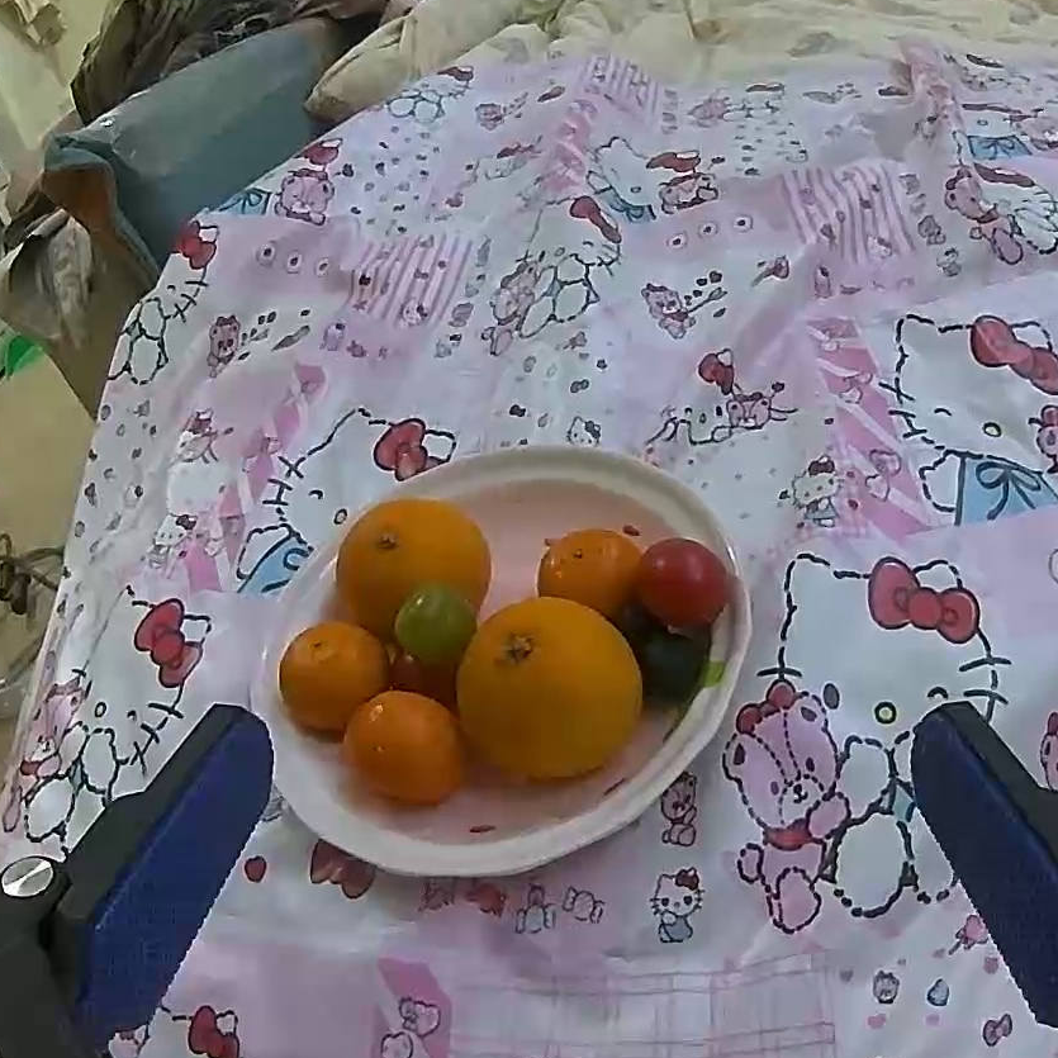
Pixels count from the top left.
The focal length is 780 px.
(1) With a barrier placed midway between the dark fruit at <670, 658> and the green tomato at <436, 624>, which side of it in the image, left or right, would the arm reach to grab the dark fruit at <670, 658>? Format: JSON
Solution: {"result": "right"}
(2) If you sort the green tomato at <436, 624> and the dark fruit at <670, 658> by x ascending, which is at index 0, the dark fruit at <670, 658> or the green tomato at <436, 624>? Format: JSON
Solution: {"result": "the green tomato"}
